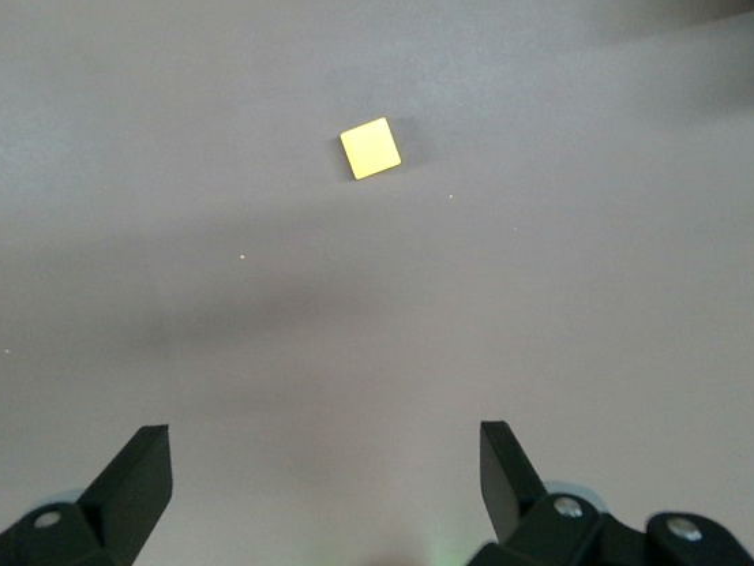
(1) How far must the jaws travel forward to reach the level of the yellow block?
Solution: 37.9cm
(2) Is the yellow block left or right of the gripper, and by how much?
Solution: right: 2.5cm
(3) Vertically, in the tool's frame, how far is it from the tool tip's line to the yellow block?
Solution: up: 10.8cm
